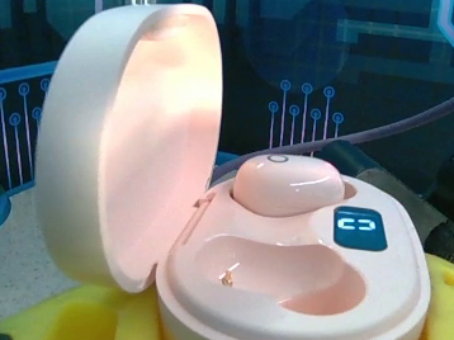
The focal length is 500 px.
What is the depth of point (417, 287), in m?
0.066
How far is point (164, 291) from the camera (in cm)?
6.5
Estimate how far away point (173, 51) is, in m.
0.089
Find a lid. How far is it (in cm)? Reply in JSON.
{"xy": [129, 146], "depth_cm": 7.5}
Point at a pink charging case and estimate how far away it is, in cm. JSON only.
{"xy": [301, 298], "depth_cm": 6.9}
